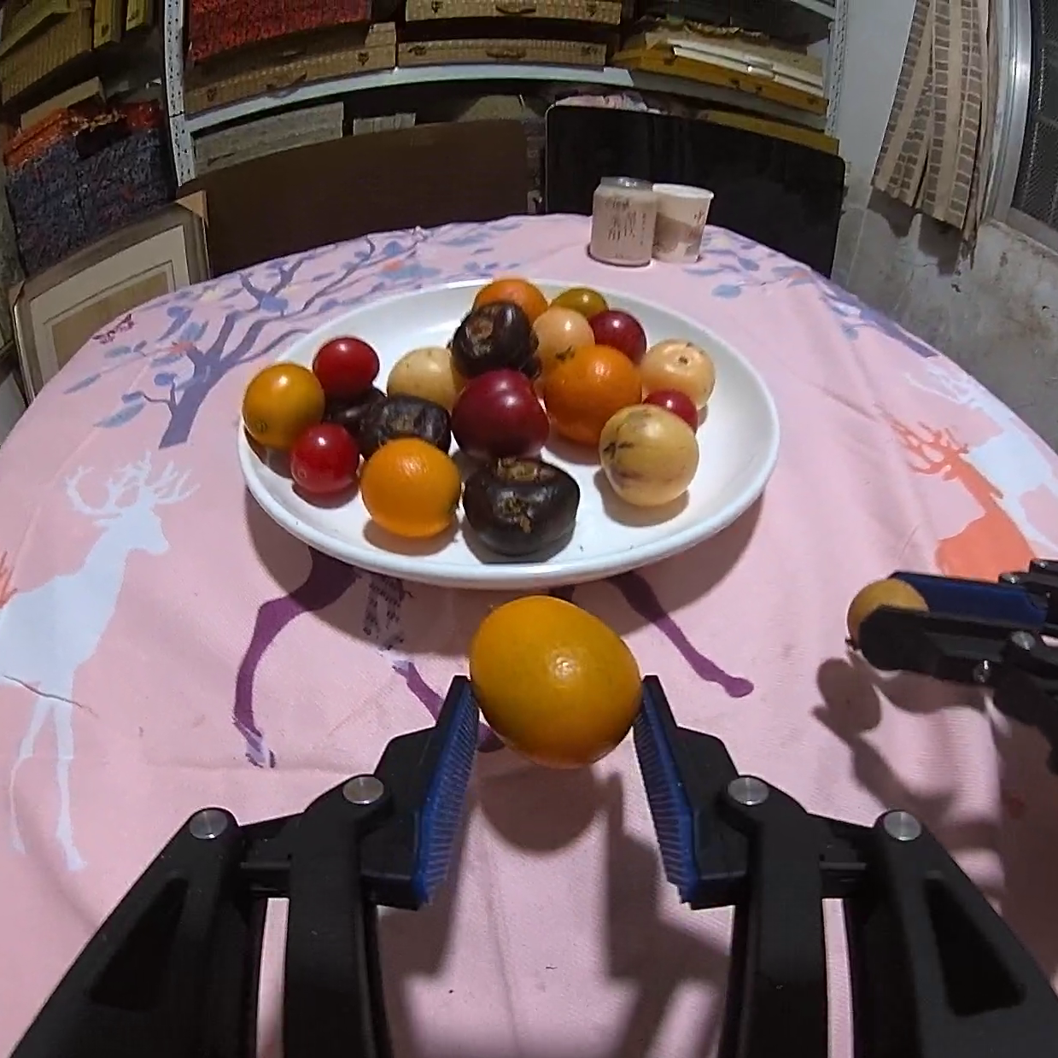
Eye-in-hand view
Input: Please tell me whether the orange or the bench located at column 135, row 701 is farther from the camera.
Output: bench
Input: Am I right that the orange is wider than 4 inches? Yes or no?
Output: no
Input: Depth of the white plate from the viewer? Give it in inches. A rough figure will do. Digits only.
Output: 8
